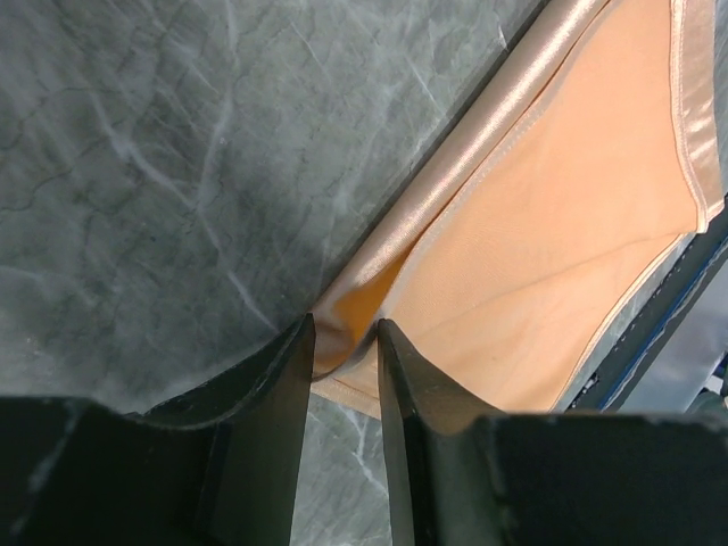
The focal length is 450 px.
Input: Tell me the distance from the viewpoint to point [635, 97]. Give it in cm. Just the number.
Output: 21.5
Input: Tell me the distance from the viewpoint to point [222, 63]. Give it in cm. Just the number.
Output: 10.5
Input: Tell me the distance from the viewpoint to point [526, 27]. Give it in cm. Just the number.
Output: 15.9
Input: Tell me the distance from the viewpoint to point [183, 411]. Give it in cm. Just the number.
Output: 7.1
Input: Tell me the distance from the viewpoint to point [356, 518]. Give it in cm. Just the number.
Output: 23.6
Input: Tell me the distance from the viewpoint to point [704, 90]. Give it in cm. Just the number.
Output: 24.8
